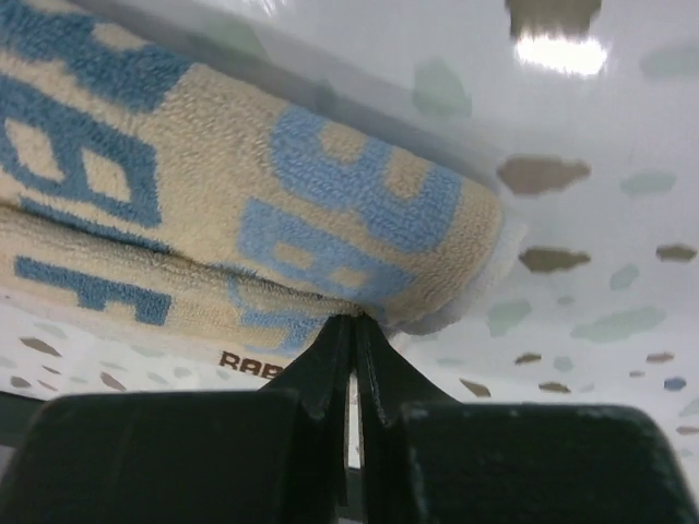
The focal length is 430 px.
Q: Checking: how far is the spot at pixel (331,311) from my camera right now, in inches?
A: 5.5 in
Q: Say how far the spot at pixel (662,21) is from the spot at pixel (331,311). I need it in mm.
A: 106 mm
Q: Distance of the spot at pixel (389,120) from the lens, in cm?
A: 10.0 cm
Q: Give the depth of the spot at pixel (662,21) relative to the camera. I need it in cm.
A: 7.8 cm
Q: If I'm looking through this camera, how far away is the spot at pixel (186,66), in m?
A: 0.092 m
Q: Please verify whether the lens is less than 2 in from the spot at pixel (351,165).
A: no
